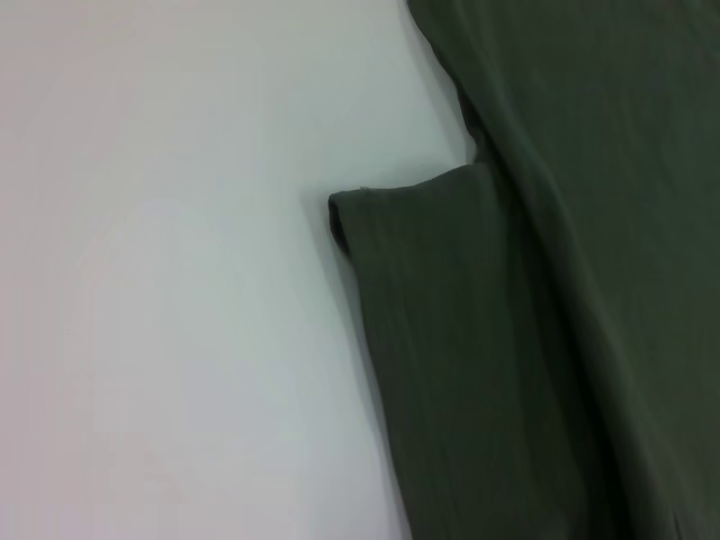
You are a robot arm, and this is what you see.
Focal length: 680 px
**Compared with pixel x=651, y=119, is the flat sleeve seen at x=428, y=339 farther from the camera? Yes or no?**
No

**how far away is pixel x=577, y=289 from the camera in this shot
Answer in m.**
Roughly 0.282 m from the viewpoint.

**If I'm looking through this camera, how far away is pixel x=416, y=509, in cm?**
Looks like 21.4 cm.

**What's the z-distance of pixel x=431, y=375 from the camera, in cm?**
About 23.9 cm from the camera.

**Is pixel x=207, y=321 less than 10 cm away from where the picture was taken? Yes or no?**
No

